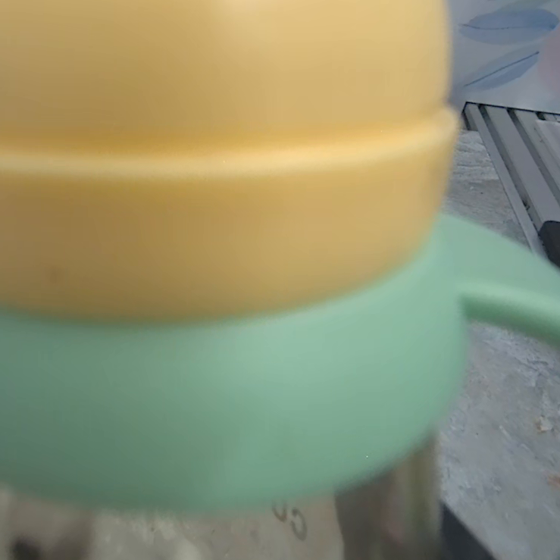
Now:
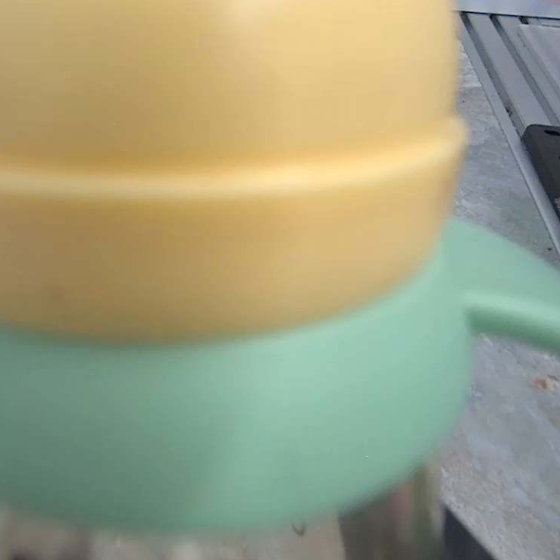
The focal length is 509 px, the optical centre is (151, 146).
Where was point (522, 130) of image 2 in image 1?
[539, 225]
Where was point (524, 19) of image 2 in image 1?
[541, 114]
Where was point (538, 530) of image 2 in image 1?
out of view
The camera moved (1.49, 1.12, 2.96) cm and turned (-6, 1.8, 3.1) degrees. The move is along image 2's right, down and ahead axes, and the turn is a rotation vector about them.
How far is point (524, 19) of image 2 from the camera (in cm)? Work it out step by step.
In image 1: (541, 114)
Lens distortion: small, but non-square pixels can throw off triangulation
Estimated depth: about 53.0 cm
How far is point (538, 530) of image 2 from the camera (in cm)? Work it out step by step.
In image 1: out of view, so can't triangulate
Estimated depth: about 20.9 cm
